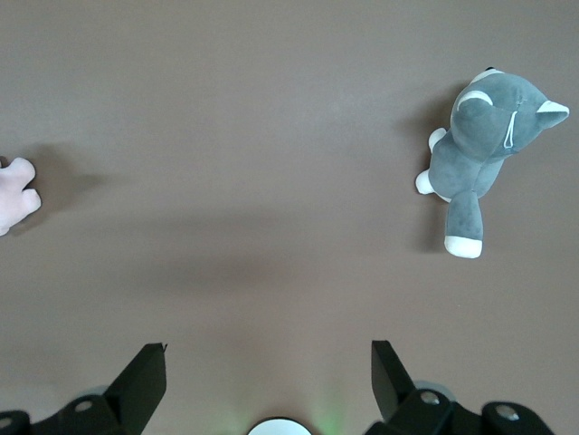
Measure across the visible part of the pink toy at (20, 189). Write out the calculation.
Real size ≈ 10.7 cm
Edges: (20, 158), (20, 220)
Apparent size = 220 - 158 = 62 px
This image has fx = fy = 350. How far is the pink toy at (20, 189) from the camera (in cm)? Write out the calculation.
Depth = focal length × real size / apparent size = 350 × 10.7 / 62 = 60.4 cm
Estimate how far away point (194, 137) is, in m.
0.601
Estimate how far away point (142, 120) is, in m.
0.598
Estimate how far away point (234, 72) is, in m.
0.580
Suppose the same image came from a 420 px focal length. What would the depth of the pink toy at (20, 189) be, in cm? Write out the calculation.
Depth = focal length × real size / apparent size = 420 × 10.7 / 62 = 72.5 cm
